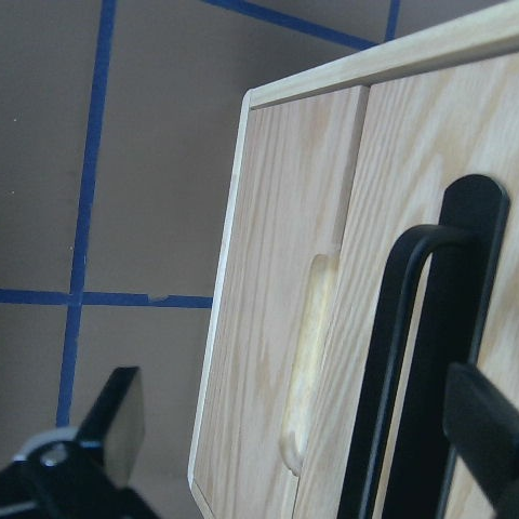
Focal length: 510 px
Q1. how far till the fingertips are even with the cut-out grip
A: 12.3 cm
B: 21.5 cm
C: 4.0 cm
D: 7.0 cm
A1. A

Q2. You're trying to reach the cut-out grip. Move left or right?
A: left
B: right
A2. B

